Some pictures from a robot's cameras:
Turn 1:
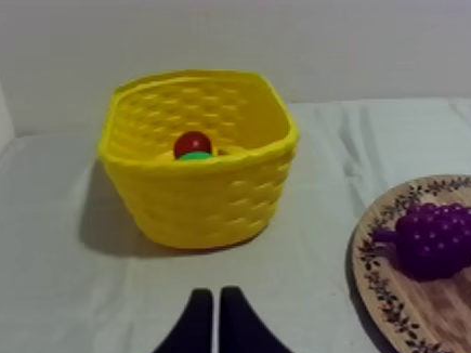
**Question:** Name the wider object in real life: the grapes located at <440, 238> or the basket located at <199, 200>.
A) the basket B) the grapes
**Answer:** A

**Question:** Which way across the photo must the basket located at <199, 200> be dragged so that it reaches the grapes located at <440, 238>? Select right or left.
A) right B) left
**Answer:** A

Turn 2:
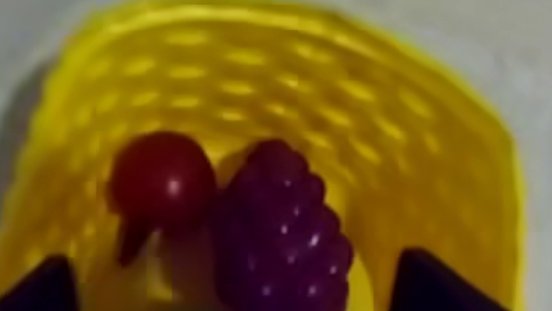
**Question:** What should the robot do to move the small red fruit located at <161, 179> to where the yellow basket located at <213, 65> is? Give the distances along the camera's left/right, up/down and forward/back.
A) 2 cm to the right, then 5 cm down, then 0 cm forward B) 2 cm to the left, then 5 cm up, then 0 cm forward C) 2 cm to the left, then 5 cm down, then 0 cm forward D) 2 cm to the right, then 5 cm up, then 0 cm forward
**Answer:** D

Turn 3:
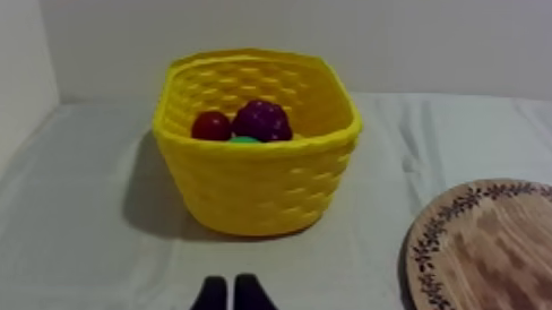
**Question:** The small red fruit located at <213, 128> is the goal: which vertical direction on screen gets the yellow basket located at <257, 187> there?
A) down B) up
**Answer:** B

